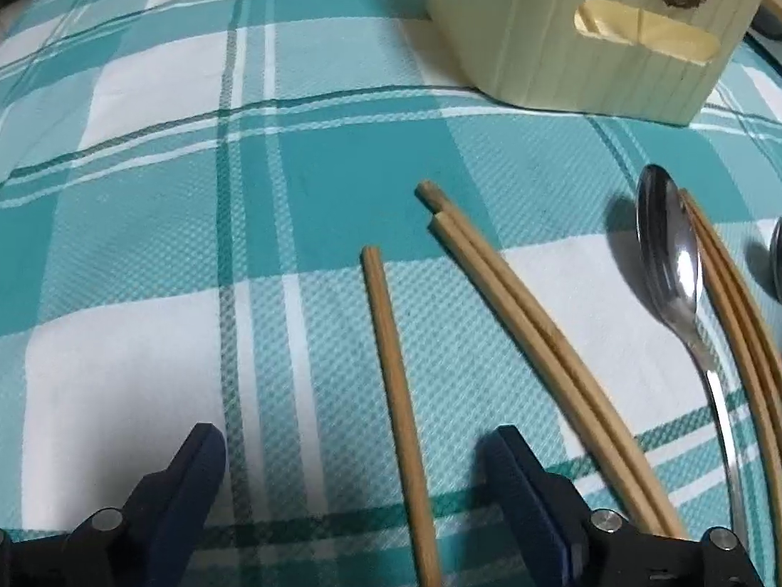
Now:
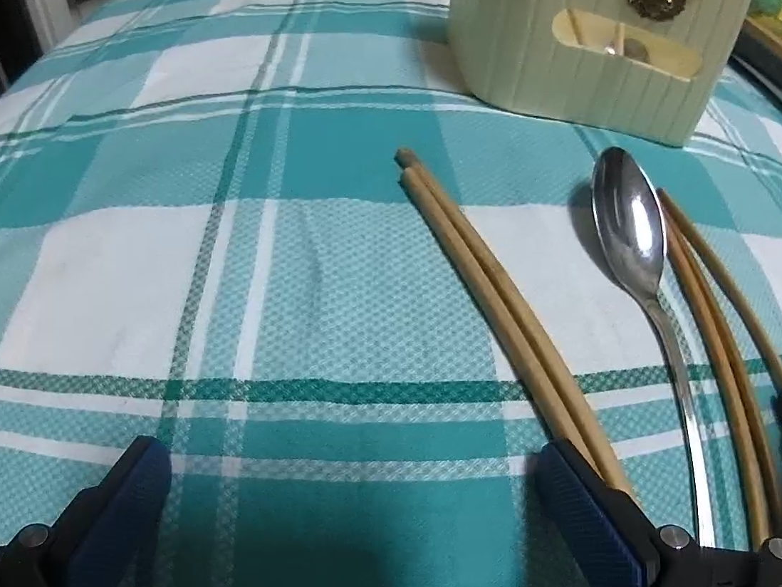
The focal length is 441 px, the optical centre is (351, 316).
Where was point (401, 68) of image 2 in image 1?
[388, 60]
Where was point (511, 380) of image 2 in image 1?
[580, 456]
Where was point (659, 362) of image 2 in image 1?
[703, 402]
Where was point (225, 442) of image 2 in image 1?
[321, 584]
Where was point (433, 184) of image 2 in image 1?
[470, 229]
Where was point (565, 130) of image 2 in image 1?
[582, 126]
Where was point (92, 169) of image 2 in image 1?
[55, 246]
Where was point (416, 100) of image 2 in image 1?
[419, 104]
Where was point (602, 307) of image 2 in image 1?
[652, 352]
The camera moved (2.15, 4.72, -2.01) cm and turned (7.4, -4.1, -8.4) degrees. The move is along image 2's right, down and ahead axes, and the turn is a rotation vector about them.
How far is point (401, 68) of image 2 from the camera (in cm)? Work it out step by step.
Match in image 1: (388, 60)
Lens distortion: too large to triangulate
Estimated depth: about 22.7 cm
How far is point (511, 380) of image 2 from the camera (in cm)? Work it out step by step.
Match in image 1: (580, 456)
Lens distortion: too large to triangulate
Estimated depth: about 12.2 cm
